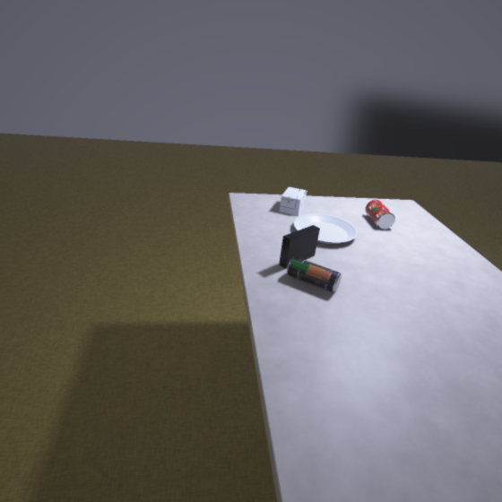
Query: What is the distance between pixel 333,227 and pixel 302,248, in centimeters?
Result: ~29 cm
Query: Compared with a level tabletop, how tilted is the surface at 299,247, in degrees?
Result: ~90 degrees
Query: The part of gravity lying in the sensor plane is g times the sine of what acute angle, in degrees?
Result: ~60 degrees
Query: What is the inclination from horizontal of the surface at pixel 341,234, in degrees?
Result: ~2 degrees
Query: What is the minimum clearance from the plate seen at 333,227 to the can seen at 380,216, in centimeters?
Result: ~9 cm
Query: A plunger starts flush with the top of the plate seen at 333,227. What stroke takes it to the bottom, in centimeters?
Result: ~2 cm
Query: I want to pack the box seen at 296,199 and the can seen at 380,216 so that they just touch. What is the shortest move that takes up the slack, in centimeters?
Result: ~22 cm
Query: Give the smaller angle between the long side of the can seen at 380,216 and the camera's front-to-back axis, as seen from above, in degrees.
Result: ~8 degrees
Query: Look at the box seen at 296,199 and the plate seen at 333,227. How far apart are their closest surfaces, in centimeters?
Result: ~3 cm
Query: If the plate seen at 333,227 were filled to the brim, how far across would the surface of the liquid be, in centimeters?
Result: ~20 cm
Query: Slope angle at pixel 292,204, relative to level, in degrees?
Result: ~90 degrees
